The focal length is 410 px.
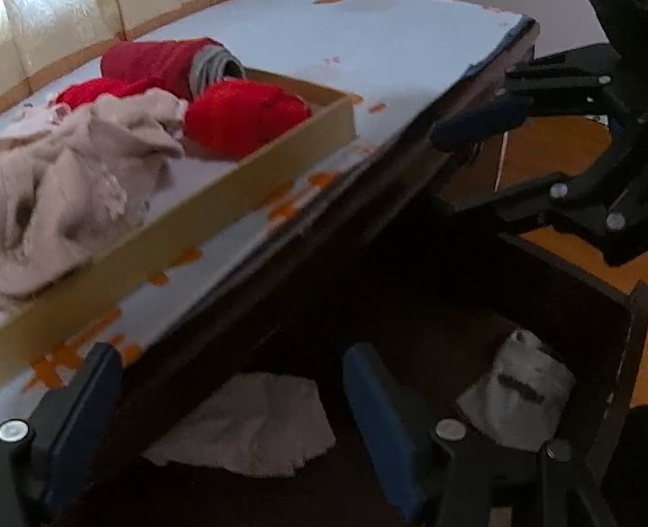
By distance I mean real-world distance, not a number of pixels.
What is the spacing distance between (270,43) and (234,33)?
0.335 feet

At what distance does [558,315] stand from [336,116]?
0.215m

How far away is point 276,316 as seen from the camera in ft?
0.646

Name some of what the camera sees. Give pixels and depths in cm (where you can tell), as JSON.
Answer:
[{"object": "beige garment", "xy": [71, 192], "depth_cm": 13.1}, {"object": "dark wooden drawer", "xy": [633, 324]}, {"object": "pale pink garment", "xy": [250, 430], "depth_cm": 24.7}, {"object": "shallow cardboard tray", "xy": [137, 258], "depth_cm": 16.2}]

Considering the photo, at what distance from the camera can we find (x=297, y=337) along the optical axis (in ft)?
1.061

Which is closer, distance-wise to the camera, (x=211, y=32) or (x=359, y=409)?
(x=359, y=409)

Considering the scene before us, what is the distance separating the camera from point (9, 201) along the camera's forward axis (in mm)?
117

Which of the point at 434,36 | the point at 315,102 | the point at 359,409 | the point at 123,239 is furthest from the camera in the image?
the point at 434,36

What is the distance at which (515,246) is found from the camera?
27.1 centimetres

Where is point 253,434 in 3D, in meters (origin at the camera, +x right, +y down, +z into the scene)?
(-0.042, 0.112, 0.245)

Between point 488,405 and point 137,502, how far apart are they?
25.4 cm

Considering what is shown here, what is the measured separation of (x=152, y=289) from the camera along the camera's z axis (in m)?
0.169

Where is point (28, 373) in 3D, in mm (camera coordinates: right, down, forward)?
(-127, 52, 139)

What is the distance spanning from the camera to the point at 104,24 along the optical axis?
50.6cm

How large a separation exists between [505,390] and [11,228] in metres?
0.302

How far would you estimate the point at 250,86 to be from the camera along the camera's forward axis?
223mm

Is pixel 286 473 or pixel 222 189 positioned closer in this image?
pixel 222 189

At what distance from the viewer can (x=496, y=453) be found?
0.074 meters
